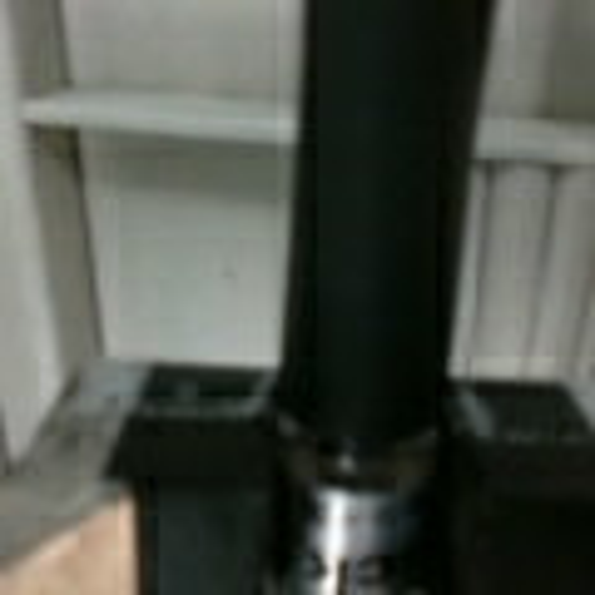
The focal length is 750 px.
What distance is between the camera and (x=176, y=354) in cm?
17.8

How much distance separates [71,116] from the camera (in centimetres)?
13.7

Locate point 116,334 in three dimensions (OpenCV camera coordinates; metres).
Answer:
(-0.049, 0.003, 0.178)

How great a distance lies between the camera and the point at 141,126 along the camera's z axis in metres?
0.136

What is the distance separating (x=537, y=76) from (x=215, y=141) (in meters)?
0.063

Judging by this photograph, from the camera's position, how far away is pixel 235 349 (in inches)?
6.89

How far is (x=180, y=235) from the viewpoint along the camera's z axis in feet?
0.537

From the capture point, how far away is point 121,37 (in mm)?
147

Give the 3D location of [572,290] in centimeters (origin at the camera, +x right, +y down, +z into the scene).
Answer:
(4.7, -0.6, 14.1)

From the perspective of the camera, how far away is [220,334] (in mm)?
174

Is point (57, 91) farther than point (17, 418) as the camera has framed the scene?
No

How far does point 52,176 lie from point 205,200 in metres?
0.030

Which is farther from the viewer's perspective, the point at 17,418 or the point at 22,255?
the point at 17,418

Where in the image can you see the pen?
(374,250)

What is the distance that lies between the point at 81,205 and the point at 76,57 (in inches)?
1.19

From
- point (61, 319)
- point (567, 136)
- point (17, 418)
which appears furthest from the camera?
point (17, 418)

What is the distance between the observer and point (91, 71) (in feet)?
0.495
